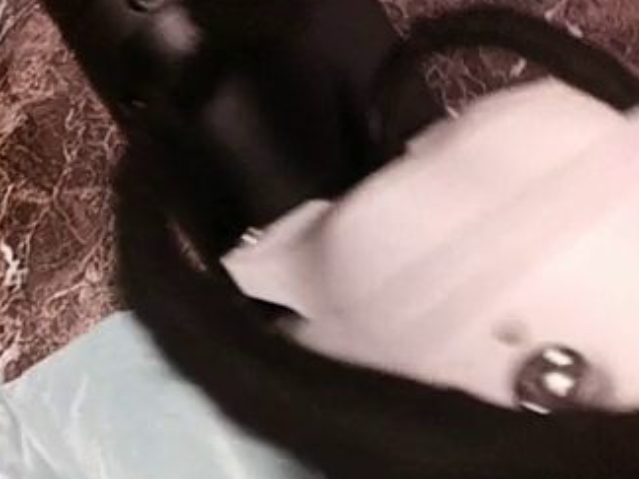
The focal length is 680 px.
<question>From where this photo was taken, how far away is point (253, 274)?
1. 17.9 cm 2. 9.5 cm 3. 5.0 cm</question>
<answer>2</answer>
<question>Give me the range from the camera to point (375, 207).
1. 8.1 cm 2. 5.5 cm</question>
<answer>1</answer>
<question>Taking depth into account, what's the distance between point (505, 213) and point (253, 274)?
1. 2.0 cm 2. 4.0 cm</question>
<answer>2</answer>
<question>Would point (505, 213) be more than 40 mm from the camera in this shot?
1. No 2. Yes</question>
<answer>2</answer>
